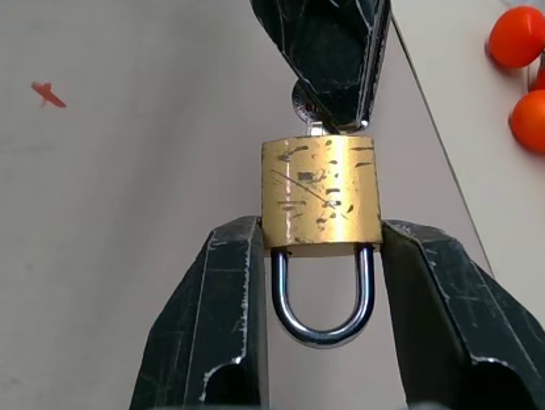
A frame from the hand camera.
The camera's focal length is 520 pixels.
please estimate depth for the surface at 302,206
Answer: 10.3 centimeters
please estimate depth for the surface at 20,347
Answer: 17.9 centimeters
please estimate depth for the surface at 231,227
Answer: 9.7 centimeters
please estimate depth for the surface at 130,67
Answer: 24.0 centimeters
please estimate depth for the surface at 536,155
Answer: 34.6 centimeters
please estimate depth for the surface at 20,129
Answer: 20.8 centimeters
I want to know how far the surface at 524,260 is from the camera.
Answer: 30.2 centimeters
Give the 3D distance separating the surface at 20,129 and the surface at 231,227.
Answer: 14.9 centimeters
